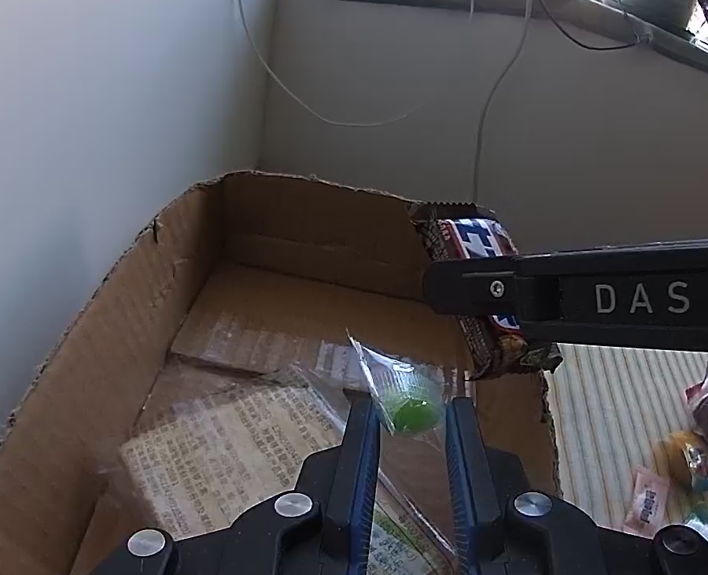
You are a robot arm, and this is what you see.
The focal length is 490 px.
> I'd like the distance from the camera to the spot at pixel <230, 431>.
Approx. 0.159 m.
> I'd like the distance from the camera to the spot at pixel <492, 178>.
Approx. 0.630 m.
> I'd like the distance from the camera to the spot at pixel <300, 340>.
Approx. 0.244 m.
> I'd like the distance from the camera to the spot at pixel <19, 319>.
Approx. 0.198 m.
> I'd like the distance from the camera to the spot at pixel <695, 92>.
Approx. 0.504 m.
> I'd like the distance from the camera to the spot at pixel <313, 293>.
Approx. 0.272 m.
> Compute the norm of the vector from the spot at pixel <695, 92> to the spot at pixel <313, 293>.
Approx. 0.604 m.
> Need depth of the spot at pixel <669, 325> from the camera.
Approx. 0.070 m.
